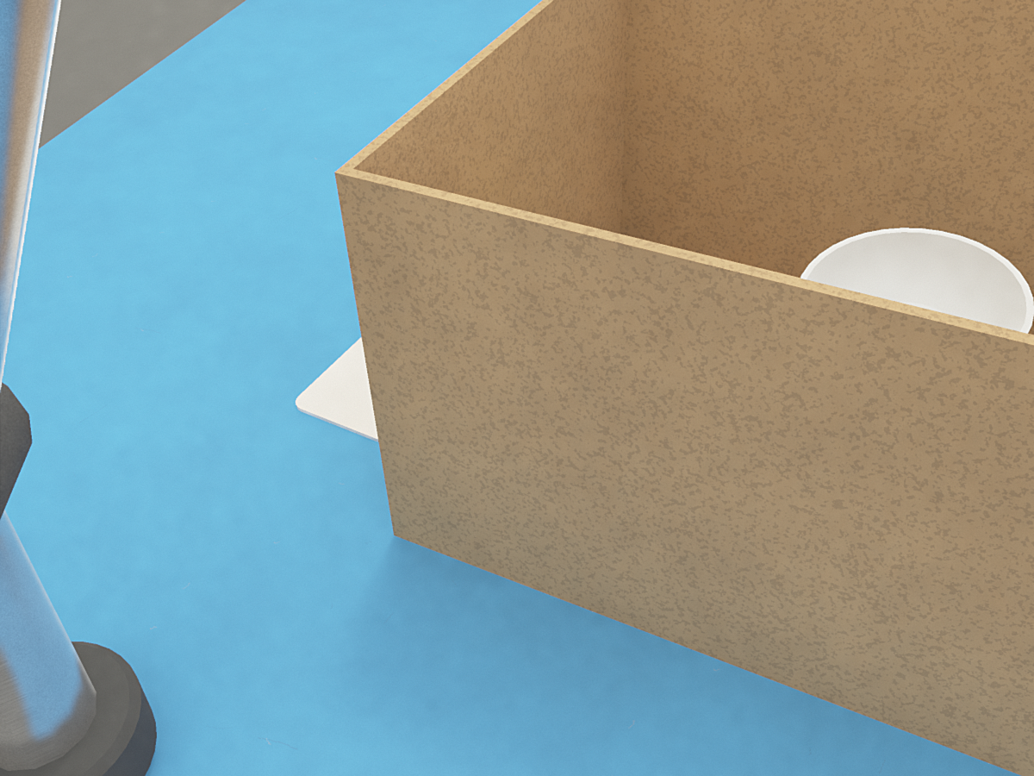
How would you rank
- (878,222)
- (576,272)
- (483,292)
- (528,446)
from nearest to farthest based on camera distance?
(576,272), (483,292), (528,446), (878,222)

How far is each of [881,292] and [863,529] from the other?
15.3cm

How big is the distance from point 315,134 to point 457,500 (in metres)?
0.493

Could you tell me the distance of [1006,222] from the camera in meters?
0.636

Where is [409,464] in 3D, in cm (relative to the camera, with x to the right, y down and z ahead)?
(-5.3, 3.8, 54.3)

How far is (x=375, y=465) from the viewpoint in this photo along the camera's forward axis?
62.9 centimetres

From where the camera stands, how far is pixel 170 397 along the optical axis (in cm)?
68.0

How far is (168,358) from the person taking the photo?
0.710m

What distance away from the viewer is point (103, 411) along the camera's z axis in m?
0.673

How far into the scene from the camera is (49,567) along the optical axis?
0.580 metres

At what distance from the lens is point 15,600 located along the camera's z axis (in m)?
0.406

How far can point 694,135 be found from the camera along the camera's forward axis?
696mm

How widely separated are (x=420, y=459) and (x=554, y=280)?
0.149 meters

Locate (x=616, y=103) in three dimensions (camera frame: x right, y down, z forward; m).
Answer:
(0.063, -0.179, 0.692)

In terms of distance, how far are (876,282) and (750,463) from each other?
0.153 m

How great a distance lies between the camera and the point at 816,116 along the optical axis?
651 millimetres

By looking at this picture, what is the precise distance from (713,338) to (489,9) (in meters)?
0.805

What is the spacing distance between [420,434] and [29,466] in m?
0.265

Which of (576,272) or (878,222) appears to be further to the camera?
(878,222)

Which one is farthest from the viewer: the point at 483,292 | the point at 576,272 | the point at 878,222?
the point at 878,222

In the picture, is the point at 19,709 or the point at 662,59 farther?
the point at 662,59

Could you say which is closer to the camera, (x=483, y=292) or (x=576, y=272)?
(x=576, y=272)

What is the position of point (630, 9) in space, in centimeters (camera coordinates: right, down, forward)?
(6.8, -22.9, 66.4)
